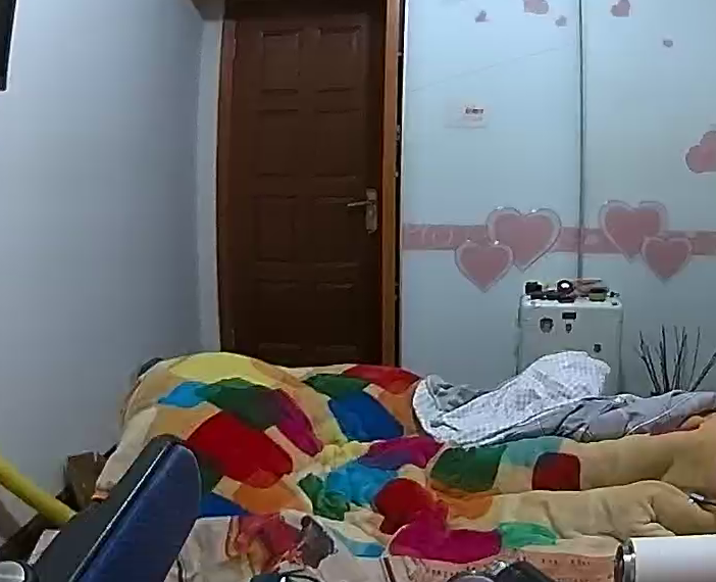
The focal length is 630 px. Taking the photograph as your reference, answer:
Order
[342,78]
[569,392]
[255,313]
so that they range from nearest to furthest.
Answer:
[569,392] → [342,78] → [255,313]

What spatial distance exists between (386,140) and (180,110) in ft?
3.606

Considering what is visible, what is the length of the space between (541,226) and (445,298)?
47.1cm

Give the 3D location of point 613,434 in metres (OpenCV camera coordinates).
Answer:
(0.446, 0.260, 1.028)

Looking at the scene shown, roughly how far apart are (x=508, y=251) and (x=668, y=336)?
29.41 inches

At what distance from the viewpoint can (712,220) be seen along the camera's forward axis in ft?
7.329

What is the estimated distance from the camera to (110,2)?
2.035m

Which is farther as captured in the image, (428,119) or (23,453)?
(428,119)

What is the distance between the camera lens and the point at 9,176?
62.29 inches

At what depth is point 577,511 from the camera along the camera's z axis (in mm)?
886

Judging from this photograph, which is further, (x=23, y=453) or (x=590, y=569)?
(x=23, y=453)

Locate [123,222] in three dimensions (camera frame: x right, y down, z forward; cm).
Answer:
(-92.7, -25.8, 234.0)

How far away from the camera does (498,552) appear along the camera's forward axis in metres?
0.826

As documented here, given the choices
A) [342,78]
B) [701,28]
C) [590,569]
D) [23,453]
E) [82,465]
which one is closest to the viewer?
[590,569]

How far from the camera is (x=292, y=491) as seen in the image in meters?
0.961

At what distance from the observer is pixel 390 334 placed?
246.8 cm

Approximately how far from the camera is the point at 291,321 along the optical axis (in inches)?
126.14

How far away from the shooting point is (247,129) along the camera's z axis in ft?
10.126

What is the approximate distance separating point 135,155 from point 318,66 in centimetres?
108.1

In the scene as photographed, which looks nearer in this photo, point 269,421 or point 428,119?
point 269,421

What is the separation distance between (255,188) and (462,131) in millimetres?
1208

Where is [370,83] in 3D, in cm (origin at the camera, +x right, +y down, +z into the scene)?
(4.4, -101.4, 296.9)

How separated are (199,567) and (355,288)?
2.353 meters
